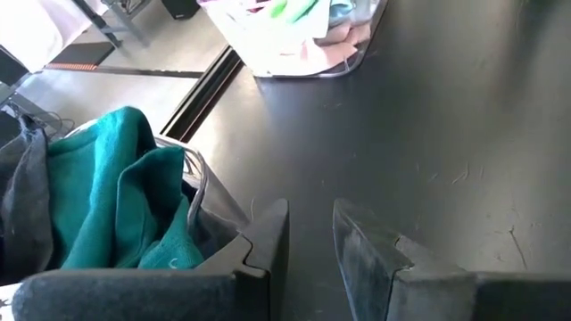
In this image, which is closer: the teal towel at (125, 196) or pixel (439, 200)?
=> the teal towel at (125, 196)
